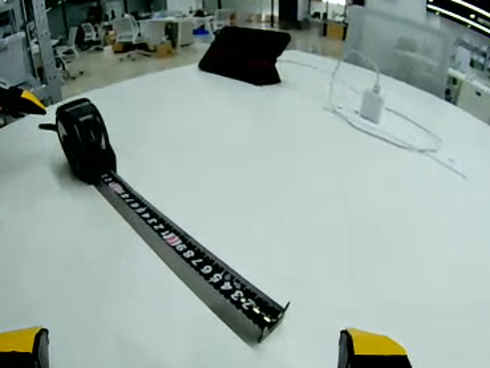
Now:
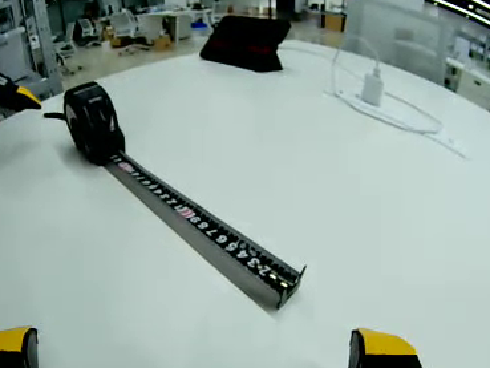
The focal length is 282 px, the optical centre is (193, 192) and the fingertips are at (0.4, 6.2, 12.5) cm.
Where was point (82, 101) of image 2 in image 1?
[73, 119]
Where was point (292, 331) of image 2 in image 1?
[274, 362]
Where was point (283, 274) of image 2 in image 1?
[266, 309]
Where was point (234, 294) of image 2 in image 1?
[217, 324]
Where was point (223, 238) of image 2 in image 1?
[208, 268]
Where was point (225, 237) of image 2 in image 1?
[210, 267]
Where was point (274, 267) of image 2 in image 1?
[257, 301]
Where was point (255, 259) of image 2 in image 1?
[239, 292]
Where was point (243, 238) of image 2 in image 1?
[228, 269]
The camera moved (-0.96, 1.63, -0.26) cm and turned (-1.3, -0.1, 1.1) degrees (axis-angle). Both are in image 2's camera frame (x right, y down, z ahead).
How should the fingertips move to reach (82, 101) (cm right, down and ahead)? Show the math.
Same point in image 1: (73, 119)
Lens distortion: too large to triangulate
Depth ≈ 27.8 cm
Right of the camera ≈ -12.0 cm
Down from the camera ≈ -9.8 cm
From the fingertips = (right, down, depth) - fingertips = (-12.0, -9.8, 27.8) - (0.4, 6.2, 12.5) = (-12.4, -16.0, 15.3) cm
Between the fingers? no
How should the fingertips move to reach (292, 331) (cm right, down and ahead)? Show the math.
Same point in image 1: (274, 362)
Lens distortion: too large to triangulate
Depth ≈ 15.2 cm
Right of the camera ≈ 6.2 cm
Down from the camera ≈ 8.7 cm
From the fingertips = (right, down, depth) - fingertips = (6.2, 8.7, 15.2) - (0.4, 6.2, 12.5) = (5.8, 2.5, 2.7) cm
Between the fingers? no
